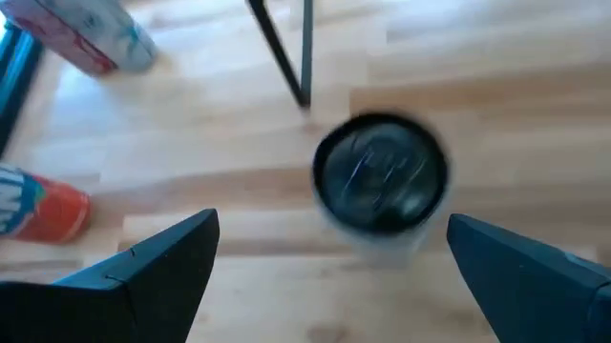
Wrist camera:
Scanning this photo from bottom to top, which do you reach first, the white-and-blue canned beverage near column 96, row 18 or the can near column 45, row 208?
The can
Sideways bump of the can near column 45, row 208 with the gripper: leading edge is left or right, camera view?
Left
In photo terms, if a rope tied to the white-and-blue canned beverage near column 96, row 18 is pulled leftwards, does the white-and-blue canned beverage near column 96, row 18 move toward the centre or away from the centre?
Away from the centre
If I pad the canvas so the can near column 45, row 208 ends up centred, which side needs no padding, left or right?
Right
Splitting the photo into two halves along a vertical line through the gripper, is the white-and-blue canned beverage near column 96, row 18 missing from the right or left part?
Right
